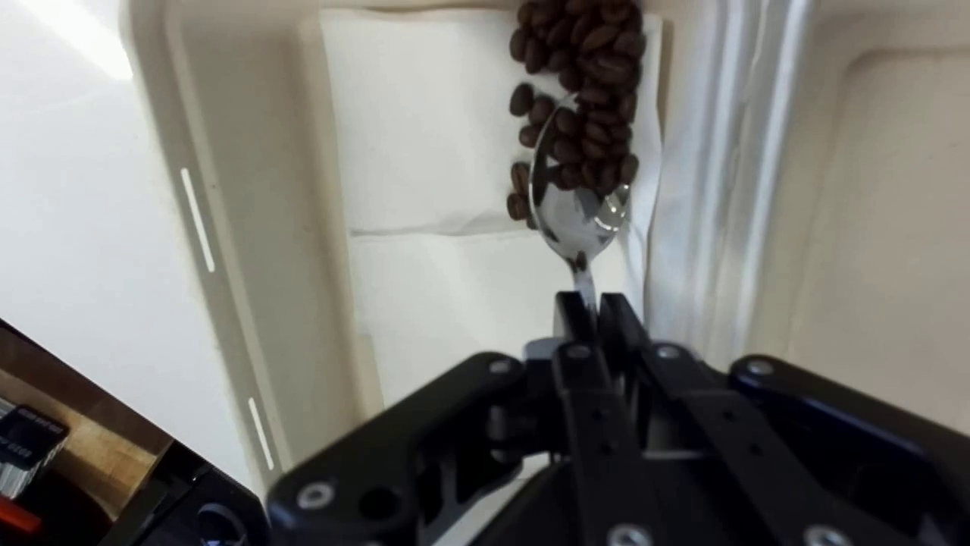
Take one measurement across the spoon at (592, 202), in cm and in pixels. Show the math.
Real size ~ 3.3 cm
Endpoints: (540, 233), (624, 184)
Apparent size = sqrt((624 - 540)**2 + (233 - 184)**2) = 97 px
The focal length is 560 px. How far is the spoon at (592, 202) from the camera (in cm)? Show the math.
Distance from the camera = focal length * real size / apparent size = 560 * 3.3 / 97 = 19.1 cm
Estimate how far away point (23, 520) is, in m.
0.384
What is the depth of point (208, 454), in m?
0.273
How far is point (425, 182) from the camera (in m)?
0.200
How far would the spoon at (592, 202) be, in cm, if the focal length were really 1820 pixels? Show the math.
Distance from the camera = focal length * real size / apparent size = 1820 * 3.3 / 97 = 61.9 cm
